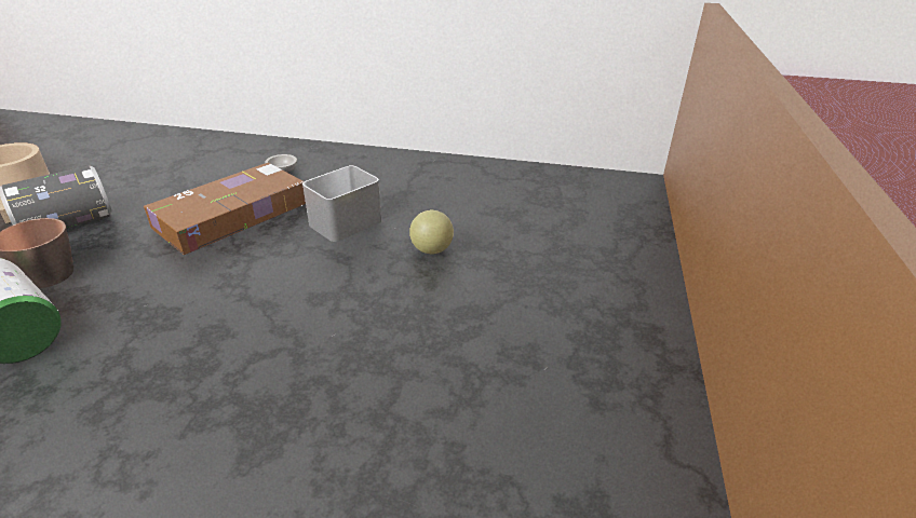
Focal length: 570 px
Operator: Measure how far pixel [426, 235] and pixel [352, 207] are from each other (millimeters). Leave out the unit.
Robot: 120
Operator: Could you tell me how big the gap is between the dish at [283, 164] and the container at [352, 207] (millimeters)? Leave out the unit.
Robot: 153
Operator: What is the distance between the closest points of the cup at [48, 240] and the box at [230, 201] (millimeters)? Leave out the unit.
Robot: 98
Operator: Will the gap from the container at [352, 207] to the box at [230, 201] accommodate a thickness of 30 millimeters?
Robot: Yes
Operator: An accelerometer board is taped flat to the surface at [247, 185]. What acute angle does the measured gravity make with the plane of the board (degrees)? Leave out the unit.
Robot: 90
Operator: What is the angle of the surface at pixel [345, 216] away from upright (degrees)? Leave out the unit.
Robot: 0
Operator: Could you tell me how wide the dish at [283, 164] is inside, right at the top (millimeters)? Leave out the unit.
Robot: 42
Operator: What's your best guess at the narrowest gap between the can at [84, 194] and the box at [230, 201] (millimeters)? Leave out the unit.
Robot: 56
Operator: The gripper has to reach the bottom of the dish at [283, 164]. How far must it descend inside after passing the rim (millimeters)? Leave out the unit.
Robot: 12
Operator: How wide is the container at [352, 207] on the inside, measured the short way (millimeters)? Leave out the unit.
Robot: 64
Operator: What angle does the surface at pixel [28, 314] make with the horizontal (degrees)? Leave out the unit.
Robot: 90
